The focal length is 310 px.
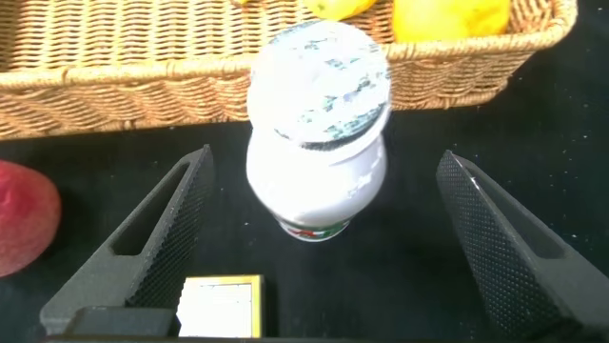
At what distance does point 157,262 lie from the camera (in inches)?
3.15

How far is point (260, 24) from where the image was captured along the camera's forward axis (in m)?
0.24

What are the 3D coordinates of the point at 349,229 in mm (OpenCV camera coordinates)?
(29, 33, 190)

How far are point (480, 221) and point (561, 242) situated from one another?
2.0 cm

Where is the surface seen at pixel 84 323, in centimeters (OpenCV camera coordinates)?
(-4.4, 3.0, 6.2)

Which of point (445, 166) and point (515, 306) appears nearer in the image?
point (515, 306)

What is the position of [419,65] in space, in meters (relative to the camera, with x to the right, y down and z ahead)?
(0.063, -0.059, 0.166)

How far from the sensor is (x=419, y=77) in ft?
0.58

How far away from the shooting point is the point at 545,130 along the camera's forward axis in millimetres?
201

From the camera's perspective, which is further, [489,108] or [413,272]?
[489,108]

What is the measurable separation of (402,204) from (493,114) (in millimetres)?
90

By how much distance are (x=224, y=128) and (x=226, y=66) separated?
0.07 m

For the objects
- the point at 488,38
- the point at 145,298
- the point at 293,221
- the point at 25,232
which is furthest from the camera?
the point at 25,232

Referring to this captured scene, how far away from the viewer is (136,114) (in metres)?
0.20

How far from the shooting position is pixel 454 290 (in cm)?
17.8

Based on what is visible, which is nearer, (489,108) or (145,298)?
(145,298)

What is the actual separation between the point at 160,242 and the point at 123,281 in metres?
0.01

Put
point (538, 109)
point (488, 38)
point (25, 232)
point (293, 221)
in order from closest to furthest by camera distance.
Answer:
point (293, 221) → point (488, 38) → point (25, 232) → point (538, 109)

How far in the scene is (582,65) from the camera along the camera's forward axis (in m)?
0.21

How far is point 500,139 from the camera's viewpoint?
20.0cm

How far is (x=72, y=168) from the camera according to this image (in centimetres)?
21.0

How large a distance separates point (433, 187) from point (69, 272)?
0.23 m

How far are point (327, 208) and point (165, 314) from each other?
0.177 ft
